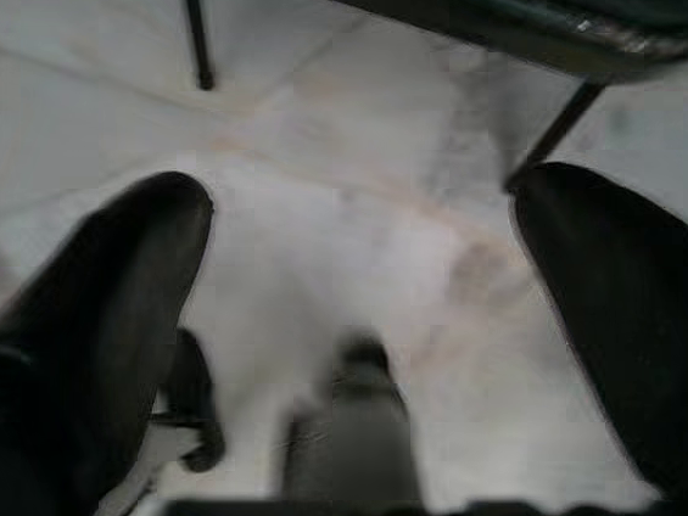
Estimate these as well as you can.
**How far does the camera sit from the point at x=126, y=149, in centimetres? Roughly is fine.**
64

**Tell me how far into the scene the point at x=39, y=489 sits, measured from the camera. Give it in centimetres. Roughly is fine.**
6

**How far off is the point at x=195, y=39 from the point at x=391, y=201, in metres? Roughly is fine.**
0.31

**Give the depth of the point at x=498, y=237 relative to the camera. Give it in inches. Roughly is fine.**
25

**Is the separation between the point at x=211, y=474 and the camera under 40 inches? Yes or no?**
yes

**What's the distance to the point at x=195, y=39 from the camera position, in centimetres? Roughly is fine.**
56

